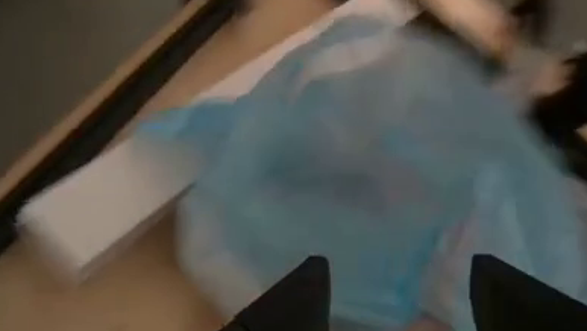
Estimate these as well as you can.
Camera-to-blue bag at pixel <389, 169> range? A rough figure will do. 33 cm
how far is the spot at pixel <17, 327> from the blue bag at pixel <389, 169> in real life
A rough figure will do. 26 cm
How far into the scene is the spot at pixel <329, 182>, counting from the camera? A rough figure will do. 33 cm
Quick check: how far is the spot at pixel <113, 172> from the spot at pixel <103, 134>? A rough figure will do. 5 cm
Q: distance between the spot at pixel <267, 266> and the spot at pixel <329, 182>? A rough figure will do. 7 cm
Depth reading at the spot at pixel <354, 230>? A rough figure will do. 32 cm
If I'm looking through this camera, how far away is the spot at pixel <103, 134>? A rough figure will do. 37 cm
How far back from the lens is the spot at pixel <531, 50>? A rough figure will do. 59 cm
